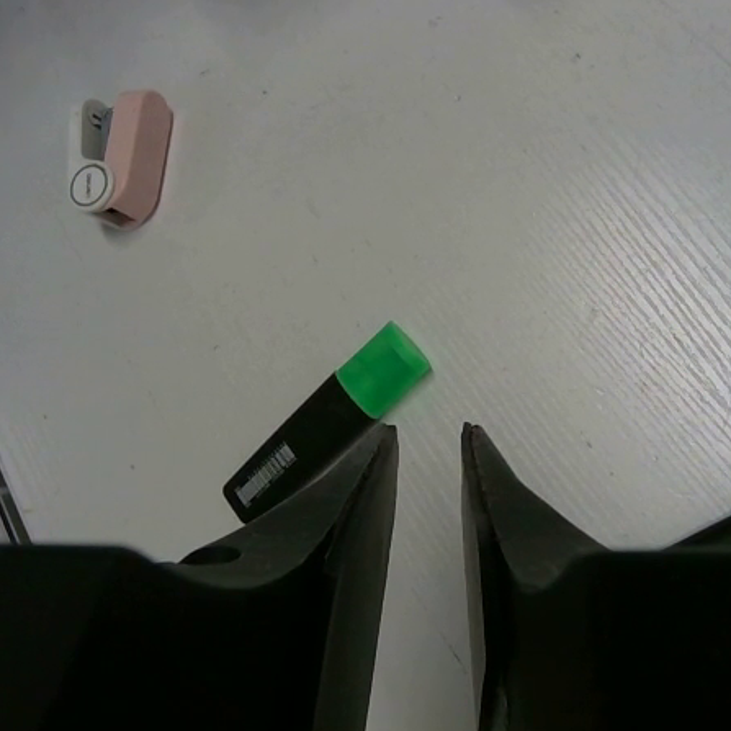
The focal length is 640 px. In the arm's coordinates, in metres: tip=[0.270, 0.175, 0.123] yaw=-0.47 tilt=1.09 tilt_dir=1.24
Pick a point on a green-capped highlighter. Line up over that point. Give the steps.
Green-capped highlighter: at (380, 375)
Where the gripper would land: (509, 462)
Error right in the image ≈ -0.050 m
Error up in the image ≈ 0.035 m
Image right, in the arm's axes = (cos(yaw), sin(yaw)) = (cos(-0.47), sin(-0.47)) = (0.892, -0.453)
Image up, in the arm's axes = (-sin(yaw), cos(yaw)) = (0.453, 0.892)
Move = error right * image right + error up * image up = -0.050 * (0.892, -0.453) + 0.035 * (0.453, 0.892) = (-0.029, 0.054) m
Goal = tip + move = (0.270, 0.175) + (-0.029, 0.054) = (0.241, 0.229) m
Distance to move = sqrt((-0.029)^2 + 0.054^2) = 0.061 m
Already lined up (within 0.02 m)? 0.061 >= 0.02, so no
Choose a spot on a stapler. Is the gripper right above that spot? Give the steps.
Stapler: at (118, 143)
Where the gripper would land: (509, 462)
Error right in the image ≈ -0.183 m
Error up in the image ≈ 0.150 m
Image right, in the arm's axes = (cos(yaw), sin(yaw)) = (cos(-0.47), sin(-0.47)) = (0.892, -0.453)
Image up, in the arm's axes = (-sin(yaw), cos(yaw)) = (0.453, 0.892)
Move = error right * image right + error up * image up = -0.183 * (0.892, -0.453) + 0.150 * (0.453, 0.892) = (-0.095, 0.217) m
Goal = tip + move = (0.270, 0.175) + (-0.095, 0.217) = (0.175, 0.392) m
Distance to move = sqrt((-0.095)^2 + 0.217^2) = 0.237 m
Lined up (within 0.02 m)? 0.237 >= 0.02, so no
